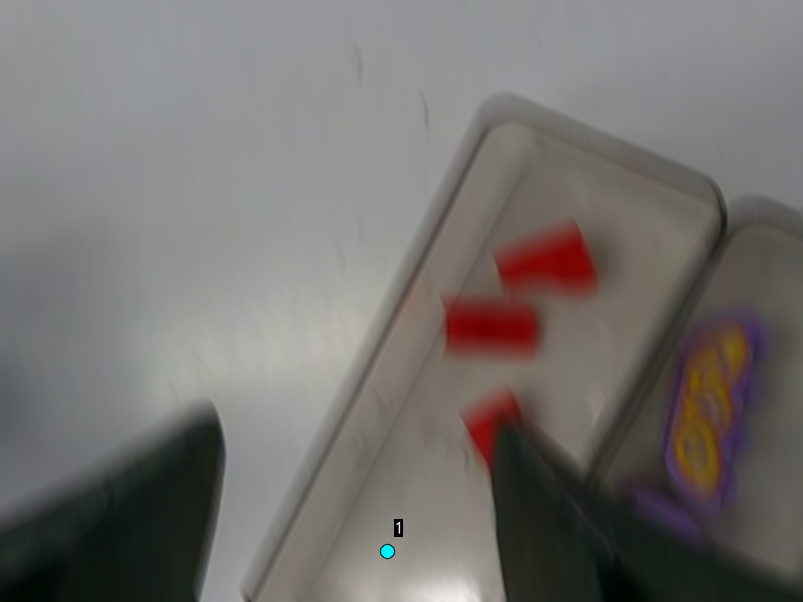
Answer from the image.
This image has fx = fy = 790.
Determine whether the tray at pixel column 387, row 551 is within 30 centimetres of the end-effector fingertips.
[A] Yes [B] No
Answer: A
